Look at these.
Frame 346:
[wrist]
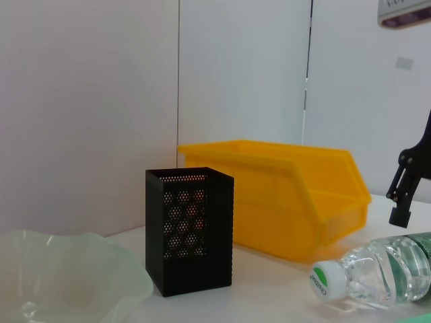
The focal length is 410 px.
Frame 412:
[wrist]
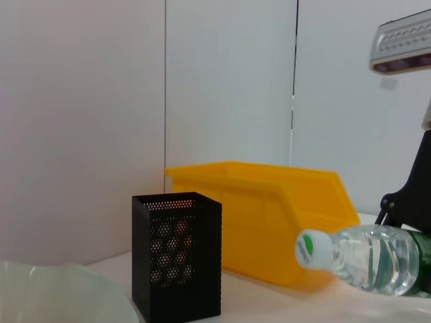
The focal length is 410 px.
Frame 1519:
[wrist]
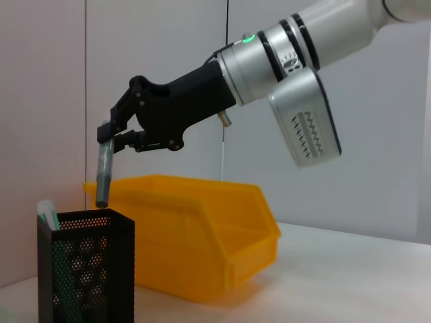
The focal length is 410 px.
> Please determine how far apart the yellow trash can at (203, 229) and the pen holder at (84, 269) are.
12.7 cm
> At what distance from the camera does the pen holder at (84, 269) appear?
34.5 cm
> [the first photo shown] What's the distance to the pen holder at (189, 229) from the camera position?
37.7 cm
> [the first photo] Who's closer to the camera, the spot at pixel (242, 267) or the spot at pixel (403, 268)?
the spot at pixel (403, 268)
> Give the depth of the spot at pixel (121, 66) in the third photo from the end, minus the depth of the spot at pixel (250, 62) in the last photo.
17.3 cm
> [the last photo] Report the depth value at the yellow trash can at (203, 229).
42.4 cm
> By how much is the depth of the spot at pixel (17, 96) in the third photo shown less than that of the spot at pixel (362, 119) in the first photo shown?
35.5 cm
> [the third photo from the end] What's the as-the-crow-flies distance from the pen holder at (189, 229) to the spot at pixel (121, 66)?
25.0 cm
